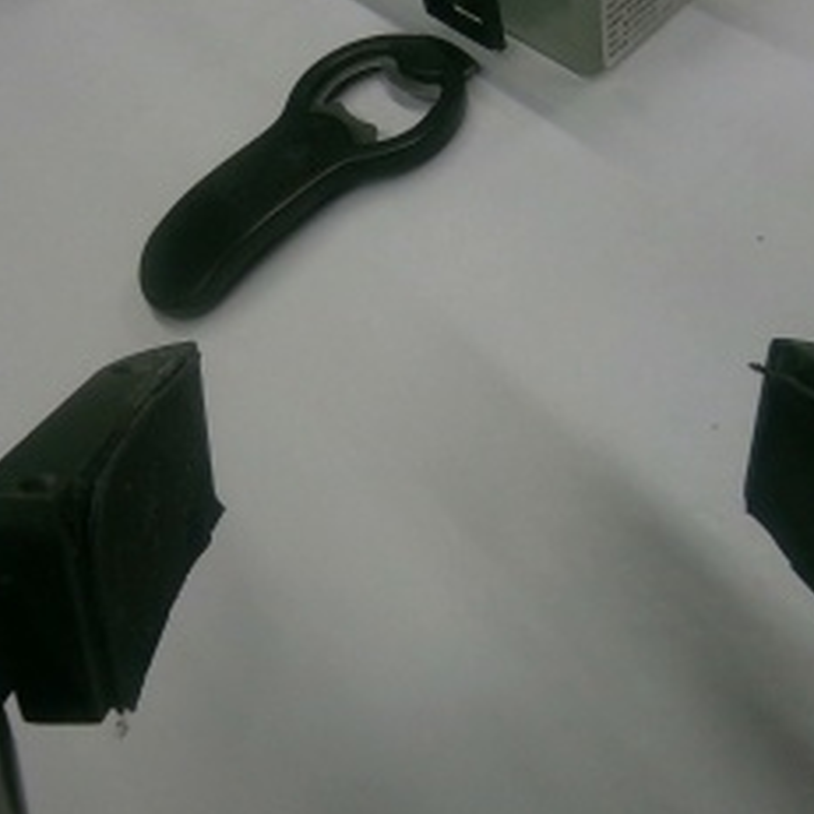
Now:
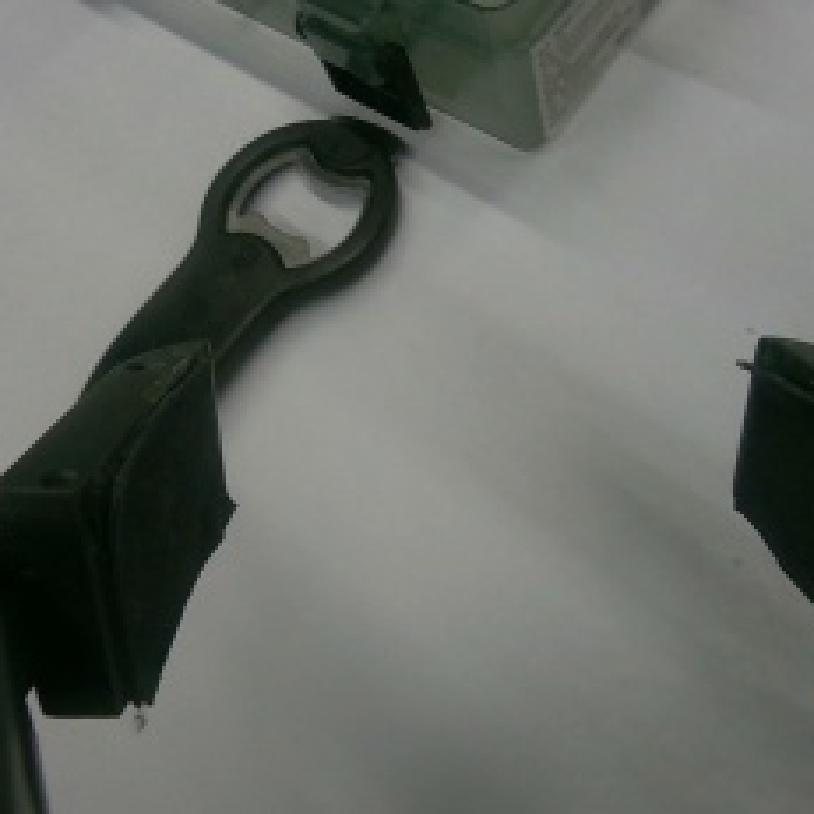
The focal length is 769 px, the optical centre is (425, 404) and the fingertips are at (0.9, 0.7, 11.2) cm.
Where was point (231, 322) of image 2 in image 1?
[296, 181]
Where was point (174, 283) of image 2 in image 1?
[253, 148]
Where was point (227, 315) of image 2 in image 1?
[294, 175]
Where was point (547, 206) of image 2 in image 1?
[599, 129]
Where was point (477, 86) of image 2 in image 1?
[552, 23]
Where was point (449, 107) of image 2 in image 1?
[524, 36]
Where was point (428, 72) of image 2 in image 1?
[511, 8]
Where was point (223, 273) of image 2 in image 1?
[299, 142]
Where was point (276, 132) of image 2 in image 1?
[368, 40]
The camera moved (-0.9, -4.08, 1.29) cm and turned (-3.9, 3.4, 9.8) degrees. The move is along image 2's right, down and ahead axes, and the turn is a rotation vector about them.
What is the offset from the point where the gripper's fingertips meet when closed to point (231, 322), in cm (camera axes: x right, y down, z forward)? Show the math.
In image 1: (296, 181)
Lens distortion: small
With the camera's turn undone = (296, 181) rotated by (3.9, -3.4, -9.8) degrees = (203, 150)
Parallax in y = 150 - 322 = -172 px
Pixels from centre = 150 - 404 = -254 px
Depth = (focal length · move down - pixels from centre · move ahead) / parallax = (769 · (-4.08) - (-254) · 1.29) / (-172) = (-3137.52 - (-327.66)) / (-172) = -2809.86 / (-172) = 16.3 cm
Right of the camera = (x - centre x) · depth / focal length = (231 - 425) · 16.3 / 769 = -4.1 cm
Down from the camera = (y - centre y) · depth / focal length = (322 - 404) · 16.3 / 769 = -1.7 cm
From the fingertips = (right, down, depth) - fingertips = (-4.1, -1.7, 16.3) - (0.9, 0.7, 11.2) = (-5.0, -2.4, 5.1) cm
Is that point where the fingertips would close? no
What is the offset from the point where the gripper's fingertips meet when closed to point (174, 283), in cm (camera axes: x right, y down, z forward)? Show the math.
In image 1: (253, 148)
Lens distortion: small
With the camera's turn undone = (253, 148) rotated by (3.9, -3.4, -9.8) degrees = (152, 122)
Parallax in y = 122 - 283 = -161 px
Pixels from centre = 122 - 404 = -282 px
Depth = (focal length · move down - pixels from centre · move ahead) / parallax = (769 · (-4.08) - (-282) · 1.29) / (-161) = (-3137.52 - (-363.78)) / (-161) = -2773.74 / (-161) = 17.2 cm
Right of the camera = (x - centre x) · depth / focal length = (174 - 425) · 17.2 / 769 = -5.6 cm
Down from the camera = (y - centre y) · depth / focal length = (283 - 404) · 17.2 / 769 = -2.7 cm
From the fingertips = (right, down, depth) - fingertips = (-5.6, -2.7, 17.2) - (0.9, 0.7, 11.2) = (-6.5, -3.4, 6.0) cm
Is that point where the fingertips would close? no
